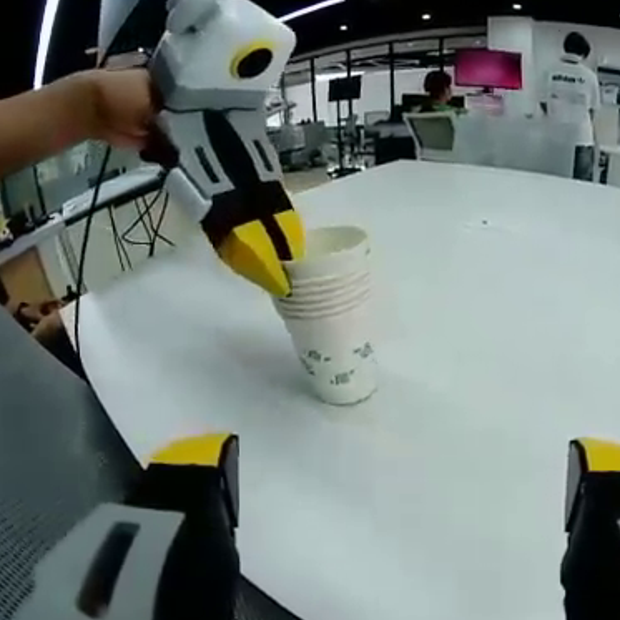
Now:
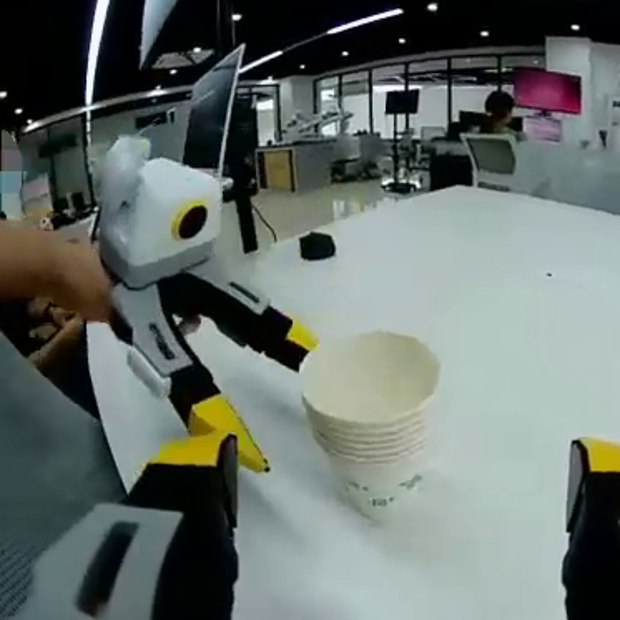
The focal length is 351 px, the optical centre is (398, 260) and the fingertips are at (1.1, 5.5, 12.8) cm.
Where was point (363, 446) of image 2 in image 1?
[321, 309]
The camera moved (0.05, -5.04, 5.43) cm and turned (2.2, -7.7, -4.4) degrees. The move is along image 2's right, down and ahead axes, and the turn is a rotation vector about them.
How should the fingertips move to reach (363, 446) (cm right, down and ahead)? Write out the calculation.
Same point in image 1: (321, 309)
Lens distortion: too large to triangulate
Depth ≈ 15.4 cm
Right of the camera ≈ -1.7 cm
Down from the camera ≈ 9.1 cm
Offset = (right, down, depth) - fingertips = (-1.7, 9.1, 15.4) - (1.1, 5.5, 12.8) = (-2.8, 3.6, 2.6) cm
Would the fingertips close on that exact spot? no
